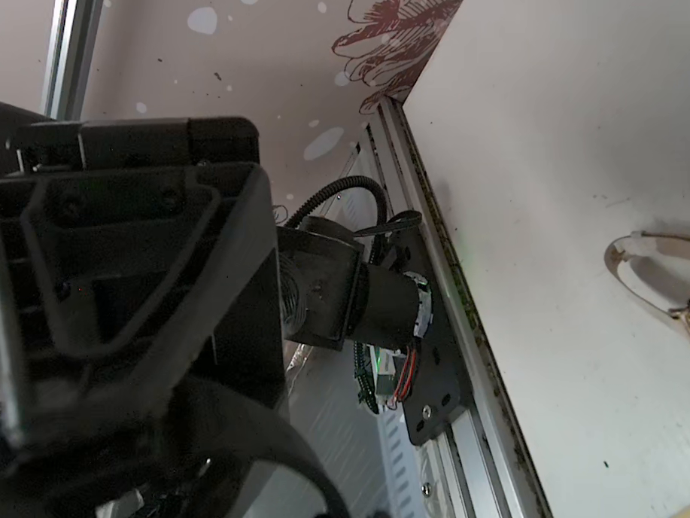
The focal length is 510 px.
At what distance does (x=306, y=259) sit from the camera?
361 millimetres

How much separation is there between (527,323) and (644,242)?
3.81 inches

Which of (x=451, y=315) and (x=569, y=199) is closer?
(x=569, y=199)

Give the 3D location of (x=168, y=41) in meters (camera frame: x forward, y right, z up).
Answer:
(0.588, -0.204, 0.236)

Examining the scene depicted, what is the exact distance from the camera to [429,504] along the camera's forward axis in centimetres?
37.5

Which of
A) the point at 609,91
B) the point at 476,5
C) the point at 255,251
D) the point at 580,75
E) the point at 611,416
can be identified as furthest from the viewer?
the point at 476,5

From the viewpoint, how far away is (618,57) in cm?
31.8

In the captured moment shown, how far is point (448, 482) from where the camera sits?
1.198ft

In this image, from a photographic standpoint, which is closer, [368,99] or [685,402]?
[685,402]

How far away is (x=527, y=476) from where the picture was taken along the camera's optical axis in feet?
1.037

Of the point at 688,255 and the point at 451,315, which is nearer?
the point at 688,255

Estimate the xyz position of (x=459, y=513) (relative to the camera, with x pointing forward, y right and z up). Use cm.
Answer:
(34.8, 7.8, -16.2)

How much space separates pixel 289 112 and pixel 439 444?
43.9 centimetres

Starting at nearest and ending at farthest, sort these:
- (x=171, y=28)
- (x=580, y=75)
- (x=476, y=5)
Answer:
(x=580, y=75) < (x=476, y=5) < (x=171, y=28)

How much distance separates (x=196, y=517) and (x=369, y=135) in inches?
23.73

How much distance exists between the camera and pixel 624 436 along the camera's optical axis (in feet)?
0.837

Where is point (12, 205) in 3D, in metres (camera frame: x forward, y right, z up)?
(0.110, -0.072, 0.011)

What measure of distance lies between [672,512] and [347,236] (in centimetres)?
24.9

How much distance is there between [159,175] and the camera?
12.3 cm

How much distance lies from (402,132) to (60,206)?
51.3 cm

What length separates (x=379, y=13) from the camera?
1.947 ft

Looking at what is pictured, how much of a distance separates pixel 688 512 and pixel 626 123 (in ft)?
0.647

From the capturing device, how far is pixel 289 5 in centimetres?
57.9
